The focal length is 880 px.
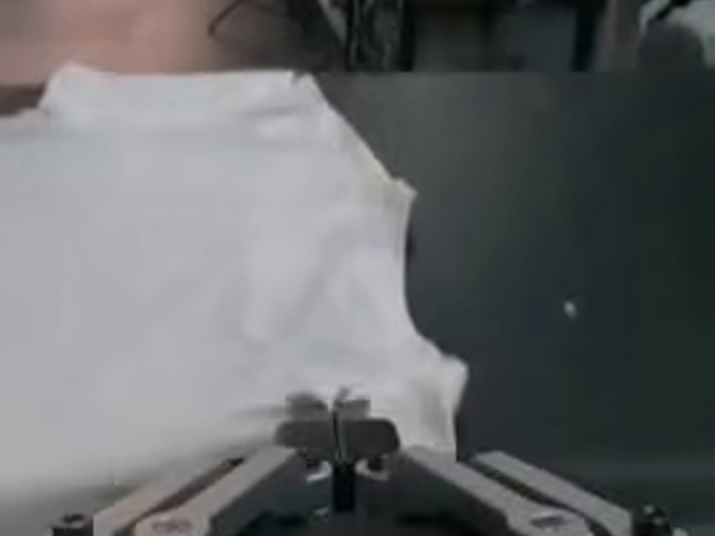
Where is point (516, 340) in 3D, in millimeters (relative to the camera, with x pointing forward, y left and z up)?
(392, -68, -31)

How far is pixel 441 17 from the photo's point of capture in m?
3.535

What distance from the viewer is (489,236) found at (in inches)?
18.39

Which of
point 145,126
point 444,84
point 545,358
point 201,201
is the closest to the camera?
point 545,358

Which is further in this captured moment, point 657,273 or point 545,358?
point 657,273

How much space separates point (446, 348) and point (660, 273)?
0.403 ft

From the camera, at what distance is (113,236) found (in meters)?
0.457

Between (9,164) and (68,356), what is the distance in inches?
8.36

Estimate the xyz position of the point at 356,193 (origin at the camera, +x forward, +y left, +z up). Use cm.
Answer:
(49.2, 0.2, 4.2)

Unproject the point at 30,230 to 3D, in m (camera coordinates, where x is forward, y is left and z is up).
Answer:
(0.461, 0.177, 0.020)

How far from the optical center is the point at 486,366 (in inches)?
14.86

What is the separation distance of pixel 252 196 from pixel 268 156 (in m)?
0.054

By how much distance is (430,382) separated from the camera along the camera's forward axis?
0.349 meters

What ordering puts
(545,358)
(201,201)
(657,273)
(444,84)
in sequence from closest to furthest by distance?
(545,358)
(657,273)
(201,201)
(444,84)

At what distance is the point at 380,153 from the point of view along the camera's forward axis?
1.814 feet

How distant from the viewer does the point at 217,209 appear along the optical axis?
484 mm

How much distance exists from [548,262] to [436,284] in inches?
2.33

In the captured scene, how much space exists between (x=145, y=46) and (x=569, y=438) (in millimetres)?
3241

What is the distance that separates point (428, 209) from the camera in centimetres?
49.2

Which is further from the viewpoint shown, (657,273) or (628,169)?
(628,169)

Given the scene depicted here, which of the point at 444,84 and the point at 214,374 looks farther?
the point at 444,84

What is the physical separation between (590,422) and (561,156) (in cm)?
23.9

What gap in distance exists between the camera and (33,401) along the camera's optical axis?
1.121ft
